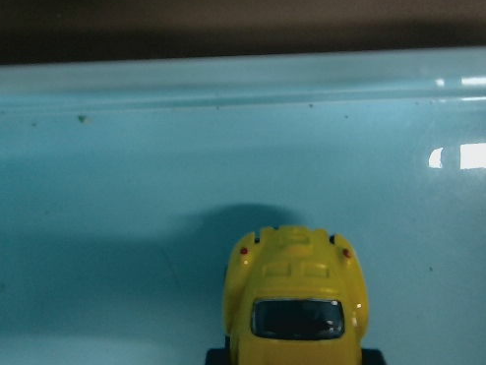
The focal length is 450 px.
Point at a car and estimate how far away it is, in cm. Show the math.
Position in the image: (294, 286)
Edges: (223, 295), (366, 295)
Apparent size = 366 − 223 = 143 px
Physical size ≈ 4.3 cm
Distance = focal length × physical size ÷ apparent size = 450 × 4.3 ÷ 143 = 13.5 cm
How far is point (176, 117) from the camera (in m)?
0.173
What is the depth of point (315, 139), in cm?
17.4
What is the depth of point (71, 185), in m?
0.175
